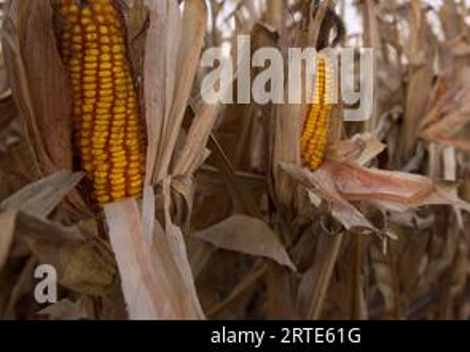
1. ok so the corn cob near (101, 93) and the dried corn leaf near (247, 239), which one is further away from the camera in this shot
the dried corn leaf
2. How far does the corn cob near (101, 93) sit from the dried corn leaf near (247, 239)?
about 25.1 centimetres
